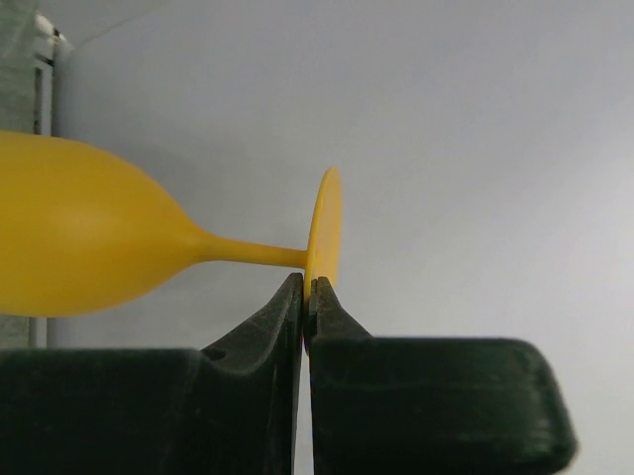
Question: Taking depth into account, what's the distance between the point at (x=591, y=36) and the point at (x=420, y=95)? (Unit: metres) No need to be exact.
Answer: 0.12 metres

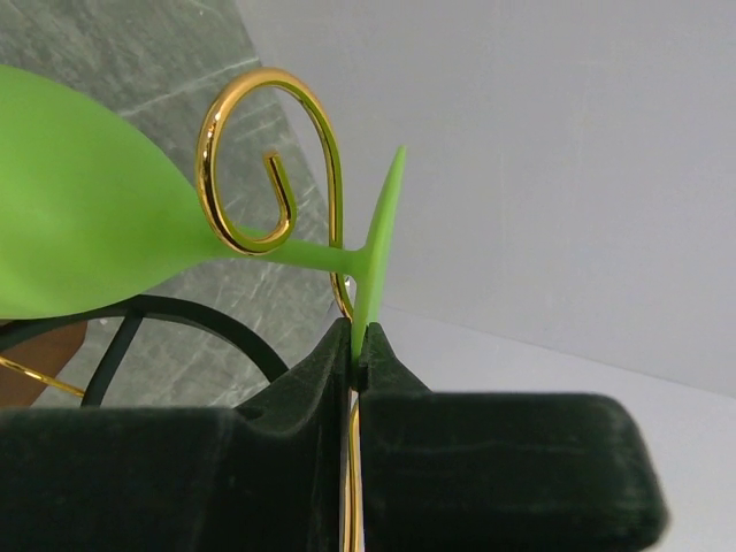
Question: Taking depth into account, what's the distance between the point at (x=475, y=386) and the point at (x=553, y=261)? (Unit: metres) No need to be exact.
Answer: 0.20 metres

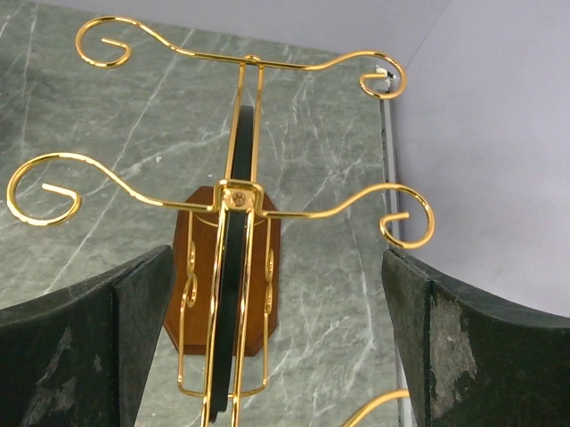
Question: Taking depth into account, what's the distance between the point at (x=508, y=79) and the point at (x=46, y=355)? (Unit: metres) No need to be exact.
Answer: 0.45 metres

